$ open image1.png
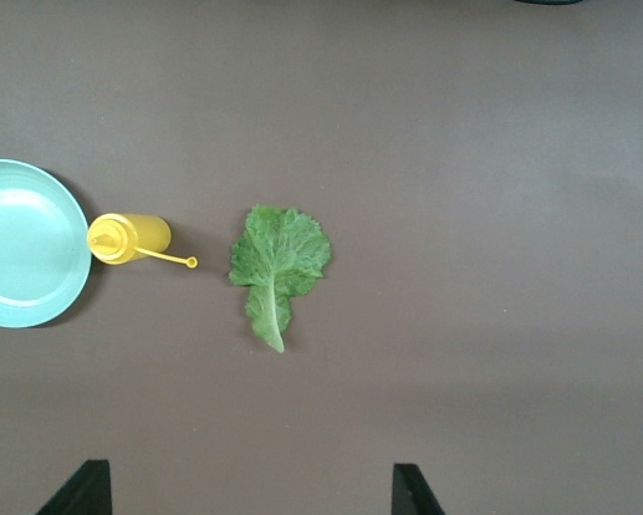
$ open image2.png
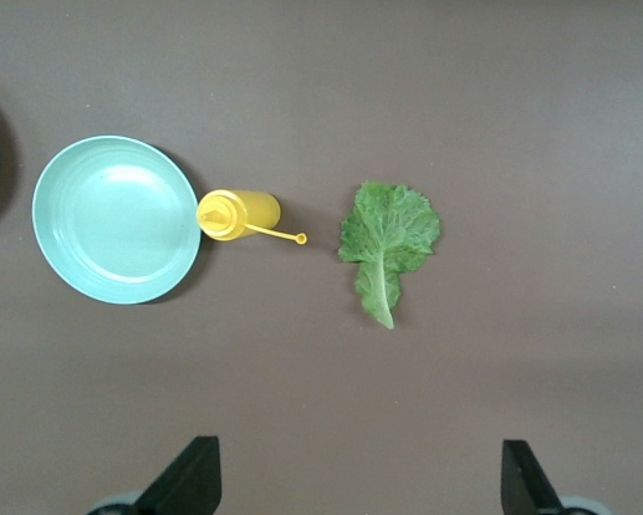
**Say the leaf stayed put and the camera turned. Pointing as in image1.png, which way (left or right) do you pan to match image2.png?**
Left.

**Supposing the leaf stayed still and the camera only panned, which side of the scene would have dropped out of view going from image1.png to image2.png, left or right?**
Right.

